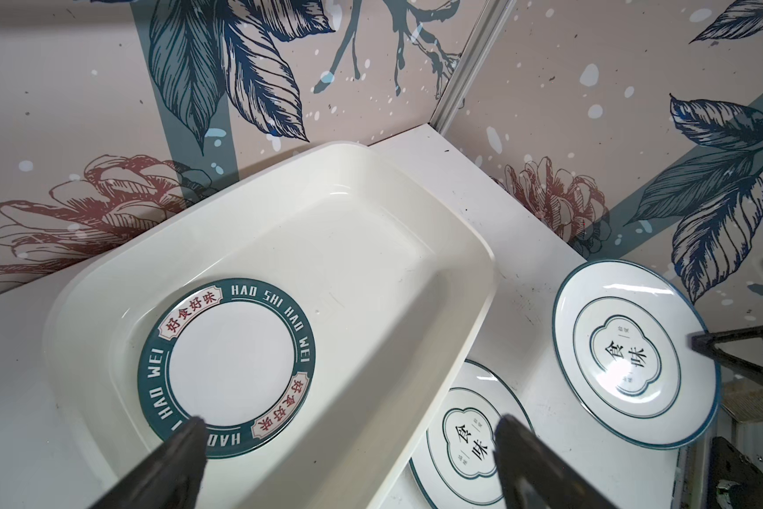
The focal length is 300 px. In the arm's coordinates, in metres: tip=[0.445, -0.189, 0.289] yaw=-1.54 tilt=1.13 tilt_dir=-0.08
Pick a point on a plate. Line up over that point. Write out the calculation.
Plate: at (641, 381)
Spot straight below the gripper: (286, 481)
Offset right in the image ≈ 0.349 m
Offset up in the image ≈ 0.074 m
Image right, in the arm's axes = (cos(yaw), sin(yaw)) = (cos(-1.54), sin(-1.54)) = (0.031, -1.000)
Image up, in the arm's axes = (-sin(yaw), cos(yaw)) = (1.000, 0.031)
Move = offset right × image right + offset up × image up = 0.349 × (0.031, -1.000) + 0.074 × (1.000, 0.031) = (0.085, -0.347) m
Goal = tip + move = (0.445, -0.189) + (0.085, -0.347) = (0.530, -0.536) m
Length of the move = √(0.085² + (-0.347)²) = 0.357 m
Already lined up (within 0.02 m)? 0.357 ≥ 0.02, so no
